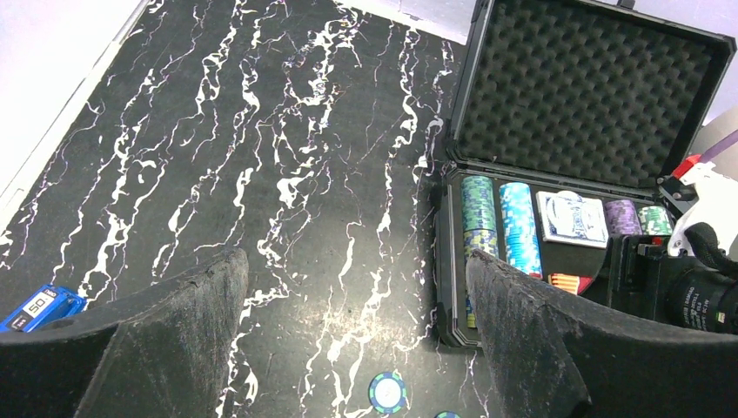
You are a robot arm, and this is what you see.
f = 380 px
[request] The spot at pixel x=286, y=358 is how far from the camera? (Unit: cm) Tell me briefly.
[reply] The estimated depth of the spot at pixel x=286, y=358 from the camera is 38.6 cm.
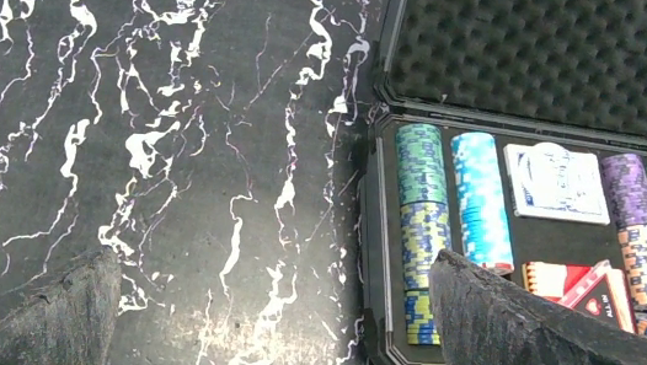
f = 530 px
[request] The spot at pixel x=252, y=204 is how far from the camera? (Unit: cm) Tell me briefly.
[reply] The estimated depth of the spot at pixel x=252, y=204 from the camera is 44.0 cm.
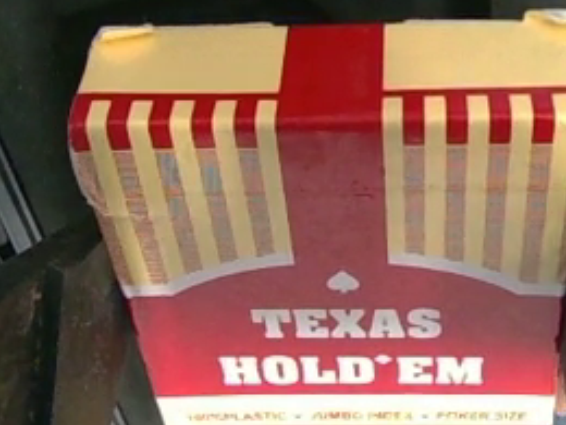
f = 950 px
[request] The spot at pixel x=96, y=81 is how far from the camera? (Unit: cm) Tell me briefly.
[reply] The estimated depth of the spot at pixel x=96, y=81 from the camera is 12.3 cm.
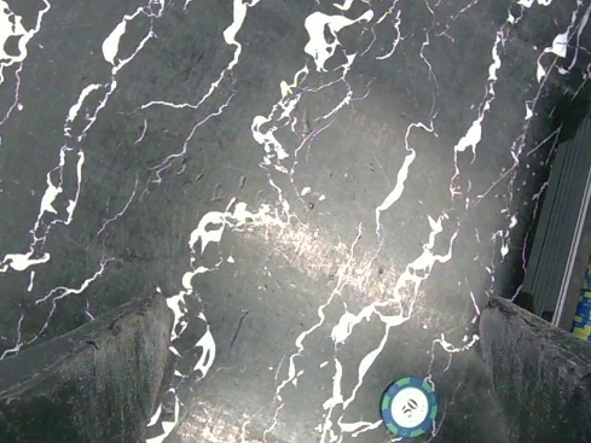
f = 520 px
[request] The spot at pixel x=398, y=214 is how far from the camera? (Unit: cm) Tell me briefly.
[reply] The estimated depth of the spot at pixel x=398, y=214 from the camera is 35.1 cm.
